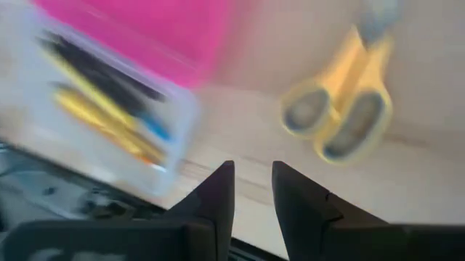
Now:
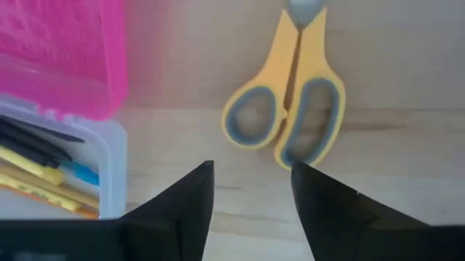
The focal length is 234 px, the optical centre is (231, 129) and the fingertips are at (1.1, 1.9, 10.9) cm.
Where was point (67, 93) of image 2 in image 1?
[162, 62]
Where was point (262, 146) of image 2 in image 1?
[307, 137]
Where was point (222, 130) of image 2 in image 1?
[278, 117]
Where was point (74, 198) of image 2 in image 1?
[142, 146]
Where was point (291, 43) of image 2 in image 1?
[353, 54]
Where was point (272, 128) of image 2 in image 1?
[321, 124]
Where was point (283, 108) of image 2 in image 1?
[334, 110]
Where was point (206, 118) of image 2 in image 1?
[268, 105]
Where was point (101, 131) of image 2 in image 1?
[180, 98]
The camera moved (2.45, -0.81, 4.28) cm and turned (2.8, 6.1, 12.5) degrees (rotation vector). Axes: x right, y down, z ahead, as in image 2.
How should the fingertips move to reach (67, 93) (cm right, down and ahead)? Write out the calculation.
In image 1: (162, 62)
Lens distortion: small
Corrected for the turn = (162, 62) rotated by (-2.8, -6.1, -12.5) degrees = (123, 91)
Disparity in x = 123 - 67 = 56 px
Pixels from centre = 123 - 231 = -108 px
Depth = (focal length * move right - pixels from centre * move ahead) / disparity = (234 * 2.45 - (-108) * 4.28) / 56 = (573.3 - (-462.24)) / 56 = 1035.54 / 56 = 18.5 cm
Right of the camera ~ -13.1 cm
Down from the camera ~ -2.9 cm
Offset = (right, down, depth) - fingertips = (-13.1, -2.9, 18.5) - (1.1, 1.9, 10.9) = (-14.2, -4.8, 7.6) cm
Between the fingers? no
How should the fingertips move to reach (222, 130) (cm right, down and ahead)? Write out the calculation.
In image 1: (278, 117)
Lens distortion: small
Corrected for the turn = (278, 117) rotated by (-2.8, -6.1, -12.5) degrees = (250, 121)
Disparity in x = 250 - 222 = 28 px
Pixels from centre = 250 - 231 = 19 px
Depth = (focal length * move right - pixels from centre * move ahead) / disparity = (234 * 2.45 - 19 * 4.28) / 28 = (573.3 - 81.32) / 28 = 491.98 / 28 = 17.6 cm
Right of the camera = (x - centre x) * depth / focal length = (222 - 231) * 17.6 / 234 = -0.7 cm
Down from the camera = (y - centre y) * depth / focal length = (130 - 129) * 17.6 / 234 = 0.1 cm
Offset = (right, down, depth) - fingertips = (-0.7, 0.1, 17.6) - (1.1, 1.9, 10.9) = (-1.8, -1.8, 6.7) cm
Between the fingers? no
